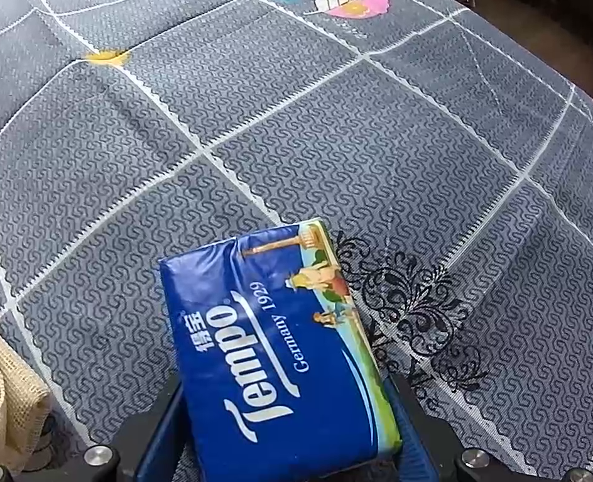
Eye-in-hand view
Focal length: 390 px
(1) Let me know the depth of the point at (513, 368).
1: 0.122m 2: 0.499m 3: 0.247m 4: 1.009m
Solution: 1
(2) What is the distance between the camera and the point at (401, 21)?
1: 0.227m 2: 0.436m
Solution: 1
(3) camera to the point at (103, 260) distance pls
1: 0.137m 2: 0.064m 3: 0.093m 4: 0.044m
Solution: 1
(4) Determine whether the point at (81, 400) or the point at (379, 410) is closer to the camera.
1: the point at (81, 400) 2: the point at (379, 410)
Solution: 2
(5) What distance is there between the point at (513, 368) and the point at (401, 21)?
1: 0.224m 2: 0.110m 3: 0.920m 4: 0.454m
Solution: 1
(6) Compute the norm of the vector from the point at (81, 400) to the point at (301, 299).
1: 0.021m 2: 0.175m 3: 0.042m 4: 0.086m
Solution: 4
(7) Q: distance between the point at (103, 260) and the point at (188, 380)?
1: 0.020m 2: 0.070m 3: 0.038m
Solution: 2
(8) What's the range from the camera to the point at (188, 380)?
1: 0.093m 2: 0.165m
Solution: 1
